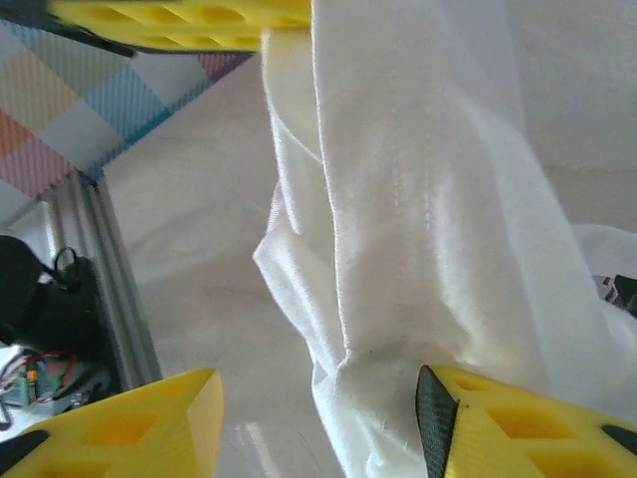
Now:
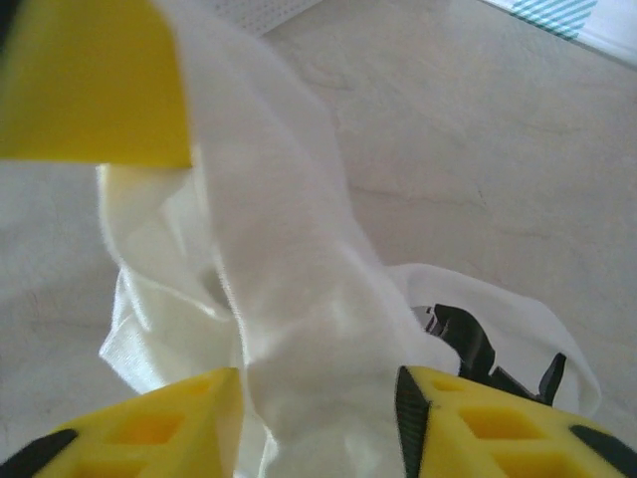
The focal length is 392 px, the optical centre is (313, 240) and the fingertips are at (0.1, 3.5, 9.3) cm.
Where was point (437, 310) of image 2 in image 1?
[618, 282]
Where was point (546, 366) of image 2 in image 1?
out of view
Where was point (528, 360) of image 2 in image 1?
out of view
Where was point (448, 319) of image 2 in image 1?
[634, 293]
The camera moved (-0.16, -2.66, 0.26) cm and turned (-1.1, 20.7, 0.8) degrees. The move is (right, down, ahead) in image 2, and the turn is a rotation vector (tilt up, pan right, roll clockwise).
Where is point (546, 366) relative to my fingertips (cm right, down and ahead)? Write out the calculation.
Match in image 1: out of view, so can't triangulate
Depth by eye ≈ 27.2 cm
Right of the camera ≈ 16.4 cm
Down from the camera ≈ 8.9 cm
From the fingertips = (right, down, depth) − fingertips = (16.4, 8.9, 27.2) − (0.1, 3.5, 9.3) = (16.3, 5.4, 17.9) cm
Between the fingers? no
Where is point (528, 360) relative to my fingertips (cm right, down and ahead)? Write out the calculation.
Match in image 1: out of view, so can't triangulate
Depth by eye ≈ 27.6 cm
Right of the camera ≈ 15.2 cm
Down from the camera ≈ 8.6 cm
From the fingertips = (right, down, depth) − fingertips = (15.2, 8.6, 27.6) − (0.1, 3.5, 9.3) = (15.1, 5.1, 18.3) cm
Between the fingers? no
